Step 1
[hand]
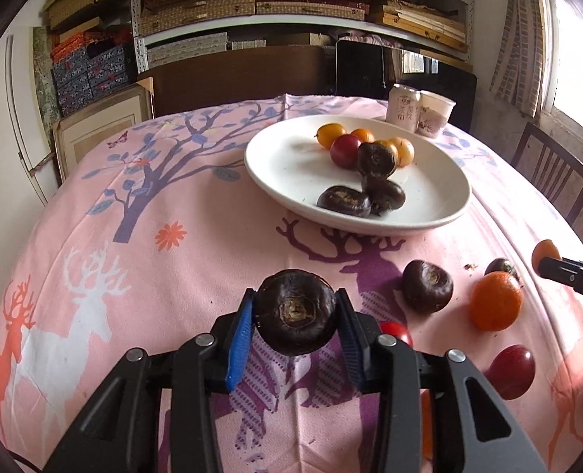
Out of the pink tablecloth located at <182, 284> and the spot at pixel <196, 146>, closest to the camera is the pink tablecloth located at <182, 284>.
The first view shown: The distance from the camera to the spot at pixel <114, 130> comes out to 818 millimetres.
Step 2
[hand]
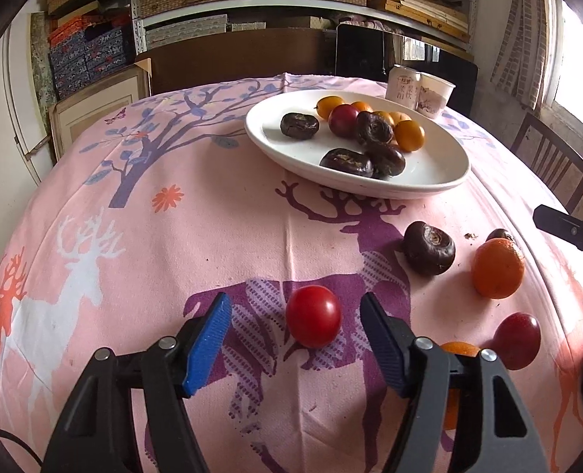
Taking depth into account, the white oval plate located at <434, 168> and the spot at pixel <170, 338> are 280 millimetres apart.
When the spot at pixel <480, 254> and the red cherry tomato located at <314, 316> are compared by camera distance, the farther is the spot at pixel <480, 254>.
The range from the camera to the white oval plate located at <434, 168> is 227 millimetres.
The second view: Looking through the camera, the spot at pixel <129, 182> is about 209 millimetres away.
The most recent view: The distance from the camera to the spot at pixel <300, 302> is 107 millimetres.
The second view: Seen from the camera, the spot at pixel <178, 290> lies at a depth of 136 millimetres.
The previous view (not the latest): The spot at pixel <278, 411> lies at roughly 106 millimetres from the camera.
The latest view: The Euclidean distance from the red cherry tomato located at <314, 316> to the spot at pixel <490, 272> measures 121 millimetres.
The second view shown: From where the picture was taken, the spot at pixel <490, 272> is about 115 millimetres away.
